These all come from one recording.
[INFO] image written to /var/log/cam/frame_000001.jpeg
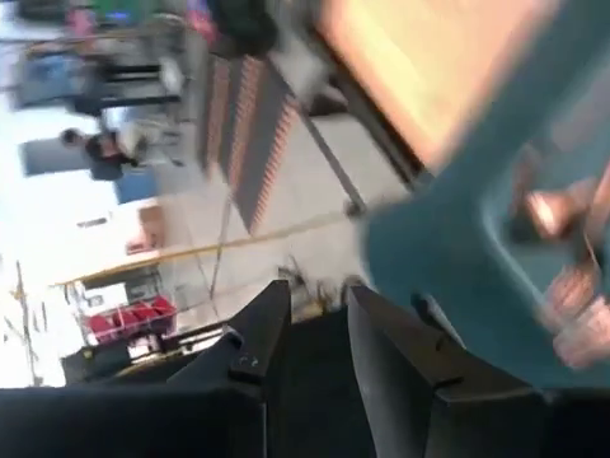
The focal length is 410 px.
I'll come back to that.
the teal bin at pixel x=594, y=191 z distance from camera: 0.278 m
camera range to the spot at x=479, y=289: 0.331 m
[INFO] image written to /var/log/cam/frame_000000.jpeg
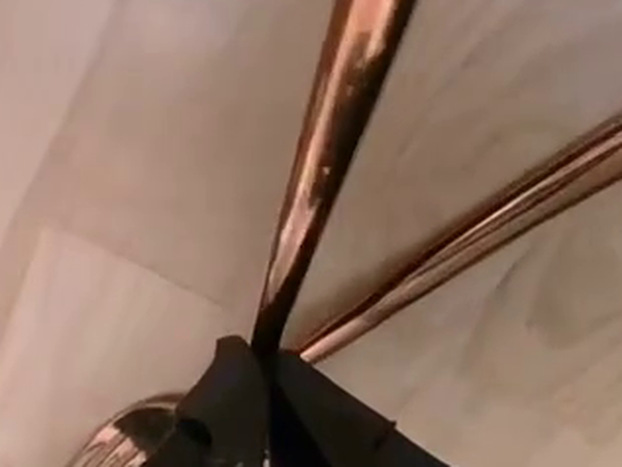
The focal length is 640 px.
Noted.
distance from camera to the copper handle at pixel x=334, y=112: 0.136 m
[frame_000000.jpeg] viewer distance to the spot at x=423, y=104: 0.137 m
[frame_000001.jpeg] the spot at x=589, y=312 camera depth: 0.295 m
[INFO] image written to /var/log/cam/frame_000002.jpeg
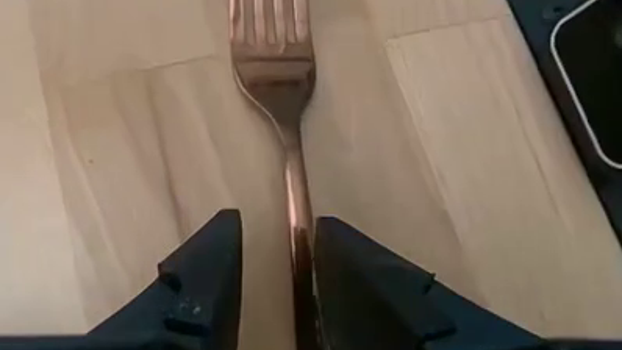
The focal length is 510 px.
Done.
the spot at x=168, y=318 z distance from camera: 0.062 m
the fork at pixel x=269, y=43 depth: 0.134 m
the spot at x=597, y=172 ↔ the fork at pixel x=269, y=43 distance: 0.094 m
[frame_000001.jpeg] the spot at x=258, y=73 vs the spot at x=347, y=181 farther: The spot at x=258, y=73
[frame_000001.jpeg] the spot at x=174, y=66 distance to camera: 3.934 m
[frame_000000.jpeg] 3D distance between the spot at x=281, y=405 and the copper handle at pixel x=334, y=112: 0.071 m
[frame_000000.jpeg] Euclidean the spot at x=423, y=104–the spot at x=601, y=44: 0.035 m
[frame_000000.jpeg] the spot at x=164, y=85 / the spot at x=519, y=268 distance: 0.088 m
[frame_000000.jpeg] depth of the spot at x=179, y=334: 0.152 m
